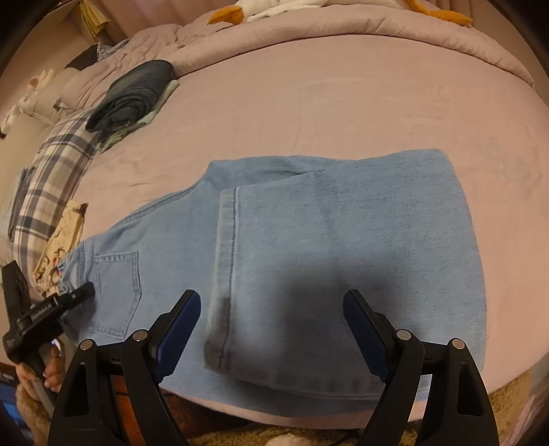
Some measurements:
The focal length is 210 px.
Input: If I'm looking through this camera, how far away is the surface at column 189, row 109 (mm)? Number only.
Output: 315
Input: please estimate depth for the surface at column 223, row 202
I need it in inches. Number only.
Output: 6.9
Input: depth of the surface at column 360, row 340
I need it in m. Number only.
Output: 0.084
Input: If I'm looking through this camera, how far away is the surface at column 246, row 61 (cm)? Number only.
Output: 35.0
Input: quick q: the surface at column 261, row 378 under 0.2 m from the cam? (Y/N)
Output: Y
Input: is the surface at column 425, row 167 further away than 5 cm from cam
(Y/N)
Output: Y
